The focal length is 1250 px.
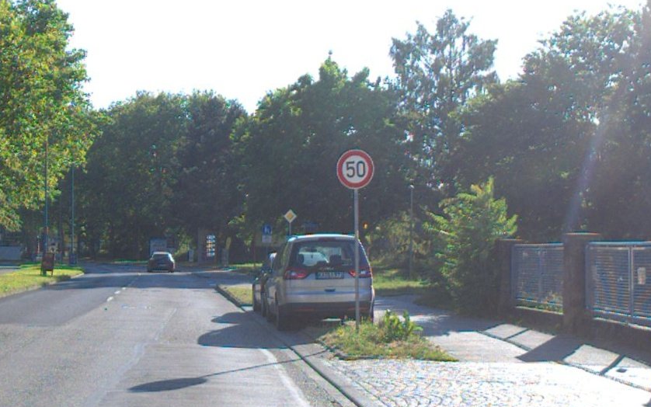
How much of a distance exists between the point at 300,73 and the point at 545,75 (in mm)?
28453

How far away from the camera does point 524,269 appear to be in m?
24.6

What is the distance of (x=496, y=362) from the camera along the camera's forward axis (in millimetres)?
15679

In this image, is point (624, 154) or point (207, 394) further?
point (624, 154)

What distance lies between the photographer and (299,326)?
23.5 m

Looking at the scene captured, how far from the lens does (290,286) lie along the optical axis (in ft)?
75.7

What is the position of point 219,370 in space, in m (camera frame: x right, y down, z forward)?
(-1.28, 1.93, 15.17)

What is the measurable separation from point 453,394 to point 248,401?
2.12m

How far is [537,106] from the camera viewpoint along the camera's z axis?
5440 cm

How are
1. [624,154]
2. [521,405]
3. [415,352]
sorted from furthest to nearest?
1. [624,154]
2. [415,352]
3. [521,405]

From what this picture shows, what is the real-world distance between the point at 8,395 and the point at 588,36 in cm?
4573

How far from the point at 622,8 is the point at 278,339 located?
3823 centimetres

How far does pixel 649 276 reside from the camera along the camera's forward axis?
17.7 meters

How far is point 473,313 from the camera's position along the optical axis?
2611 cm

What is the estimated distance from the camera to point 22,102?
198 feet

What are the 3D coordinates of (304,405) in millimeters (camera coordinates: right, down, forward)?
(-205, 1808, 11755)

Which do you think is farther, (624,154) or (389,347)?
(624,154)

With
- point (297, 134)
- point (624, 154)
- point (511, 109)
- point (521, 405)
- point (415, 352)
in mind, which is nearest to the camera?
point (521, 405)

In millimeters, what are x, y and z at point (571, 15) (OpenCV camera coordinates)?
(10389, -7622, 54647)

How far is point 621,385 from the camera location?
13009mm

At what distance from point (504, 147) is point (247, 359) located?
37.6m

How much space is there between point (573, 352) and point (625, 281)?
199 centimetres

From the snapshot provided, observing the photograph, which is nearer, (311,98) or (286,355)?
(286,355)
